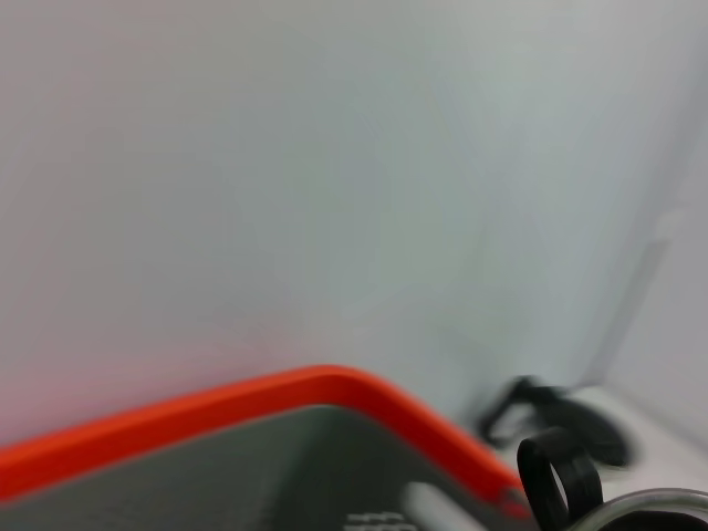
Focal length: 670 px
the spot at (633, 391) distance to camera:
81 centimetres
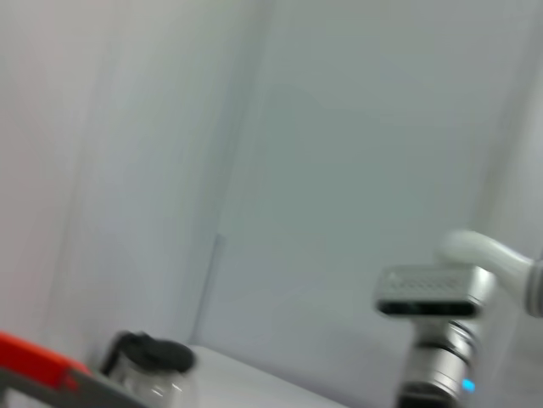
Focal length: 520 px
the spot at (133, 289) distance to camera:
72 centimetres
